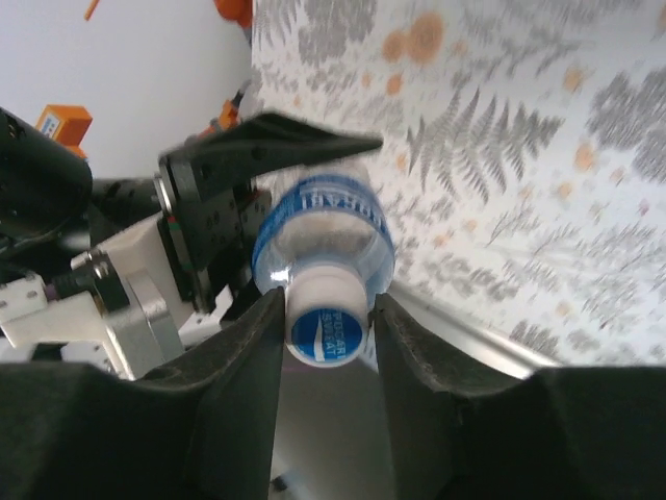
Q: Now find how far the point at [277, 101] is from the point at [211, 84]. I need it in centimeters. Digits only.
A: 16.2
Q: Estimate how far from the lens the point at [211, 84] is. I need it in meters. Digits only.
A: 0.708
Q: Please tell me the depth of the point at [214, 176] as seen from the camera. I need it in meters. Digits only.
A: 0.191
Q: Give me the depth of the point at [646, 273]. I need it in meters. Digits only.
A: 0.281
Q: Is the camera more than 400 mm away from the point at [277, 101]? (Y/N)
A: Y
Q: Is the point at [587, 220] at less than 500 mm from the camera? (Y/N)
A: Y
